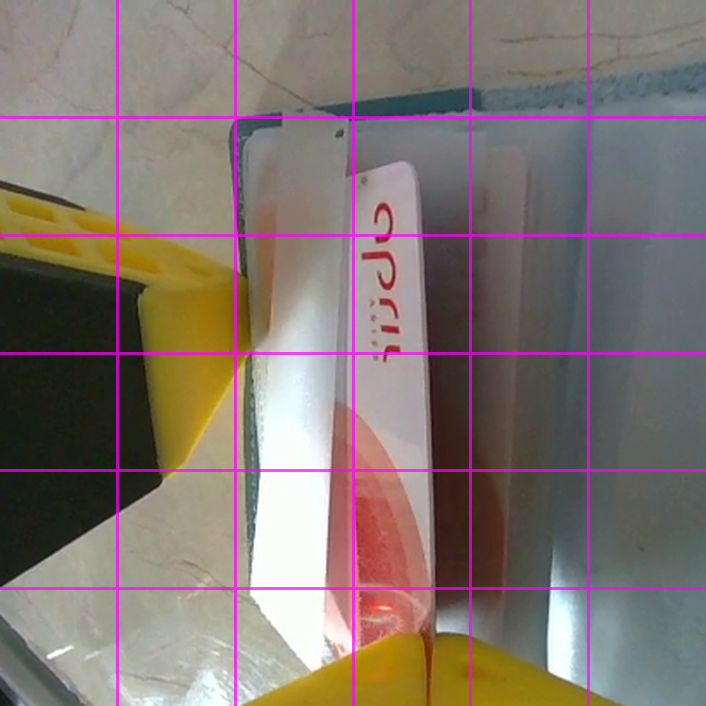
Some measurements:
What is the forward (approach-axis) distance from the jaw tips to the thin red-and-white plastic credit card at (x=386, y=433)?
1.0 inches.
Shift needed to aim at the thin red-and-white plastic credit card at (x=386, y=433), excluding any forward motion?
0.2 inches left, 1.0 inches up.
